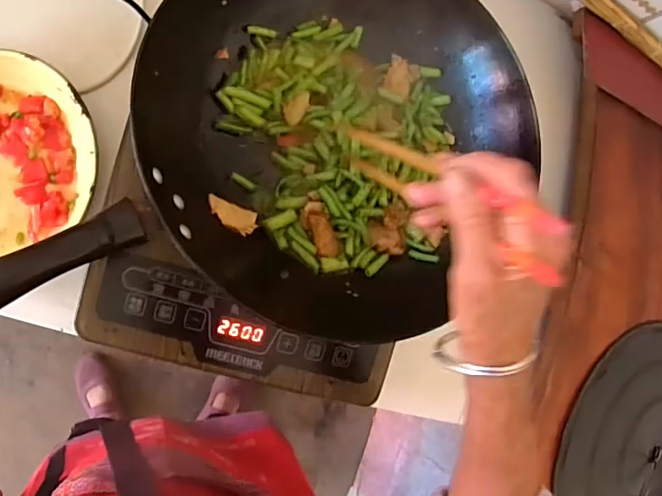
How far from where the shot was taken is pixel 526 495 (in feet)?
0.936

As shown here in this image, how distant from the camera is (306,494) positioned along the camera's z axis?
1.763 ft

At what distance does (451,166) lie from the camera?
0.879 feet

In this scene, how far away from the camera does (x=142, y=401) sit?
3.565 feet

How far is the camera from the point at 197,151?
382mm

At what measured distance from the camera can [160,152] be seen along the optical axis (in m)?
0.342

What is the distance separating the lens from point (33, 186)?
1.382ft

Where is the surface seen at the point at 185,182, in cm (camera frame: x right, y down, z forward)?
(-10.4, -4.8, 36.6)

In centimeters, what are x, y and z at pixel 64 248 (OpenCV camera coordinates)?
(-16.0, -0.2, 28.7)

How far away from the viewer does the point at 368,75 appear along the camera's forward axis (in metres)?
0.445

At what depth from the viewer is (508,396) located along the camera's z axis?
0.274 meters
